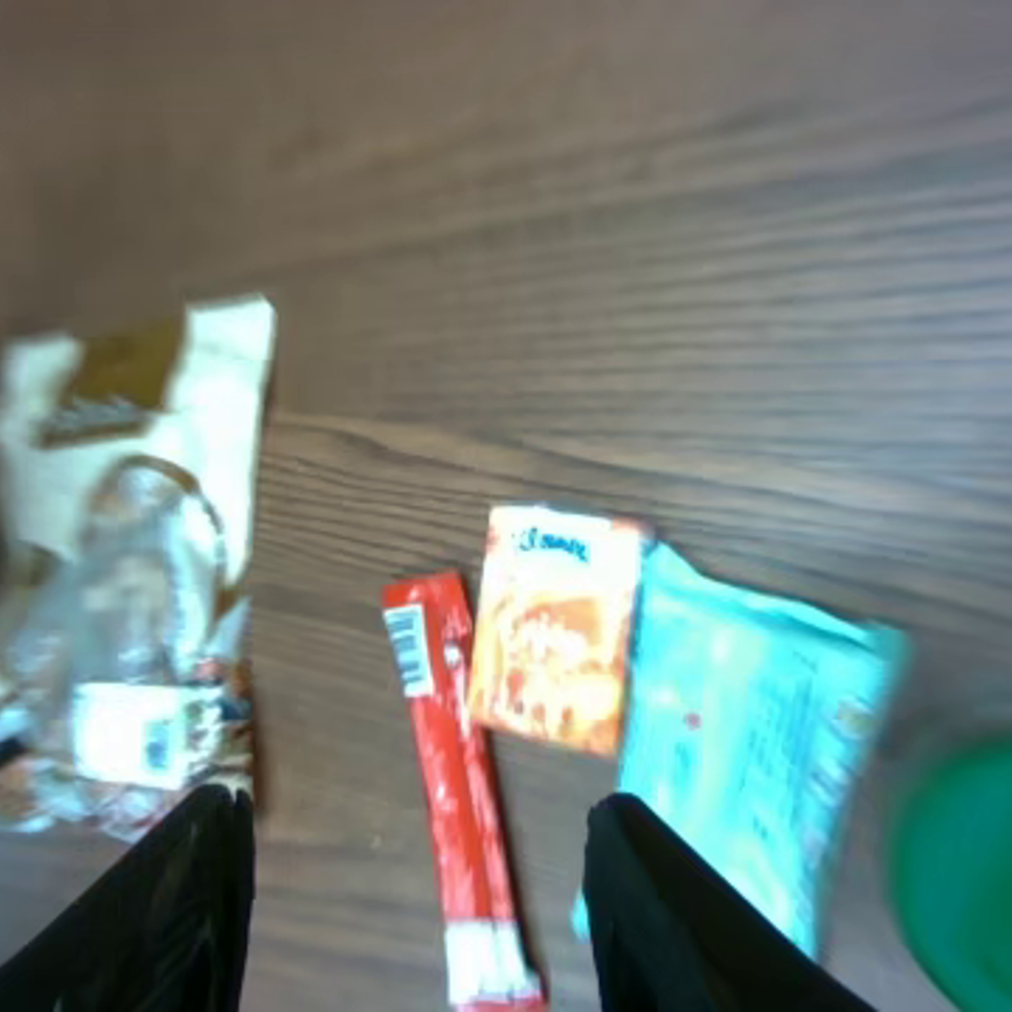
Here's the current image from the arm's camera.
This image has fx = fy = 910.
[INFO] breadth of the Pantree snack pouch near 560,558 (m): 0.05
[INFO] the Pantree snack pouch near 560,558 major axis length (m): 0.08
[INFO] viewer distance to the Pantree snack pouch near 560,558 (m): 0.31
